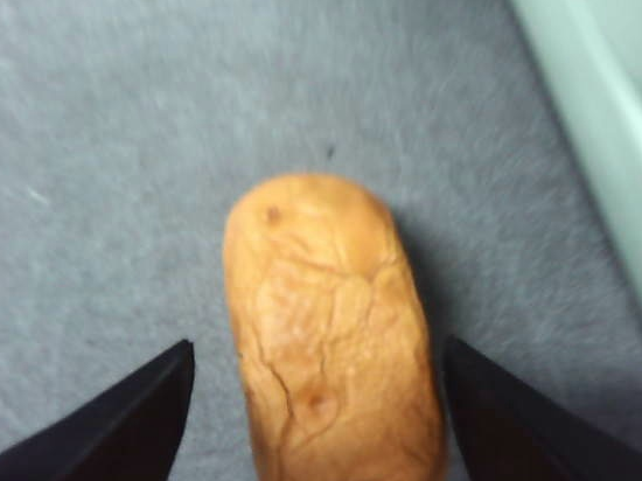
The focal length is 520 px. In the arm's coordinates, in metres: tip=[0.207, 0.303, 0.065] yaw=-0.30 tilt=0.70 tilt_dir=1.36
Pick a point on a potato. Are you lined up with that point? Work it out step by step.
Potato: at (326, 301)
Spot straight below the gripper: (321, 355)
Error right in the picture ≈ 0.001 m
Error up in the picture ≈ 0.010 m
Picture right, in the arm's axes = (cos(yaw), sin(yaw)) = (cos(-0.30), sin(-0.30)) = (0.955, -0.296)
Picture up, in the arm's axes = (-sin(yaw), cos(yaw)) = (0.296, 0.955)
Move = error right · picture right + error up · picture up = 0.001 · (0.955, -0.296) + 0.010 · (0.296, 0.955) = (0.004, 0.009) m
Target = tip + move = (0.207, 0.303) + (0.004, 0.009) = (0.211, 0.312) m
Distance to move = √(0.004² + 0.009²) = 0.010 m
Lined up (within 0.02 m)? 0.010 < 0.02, so yes
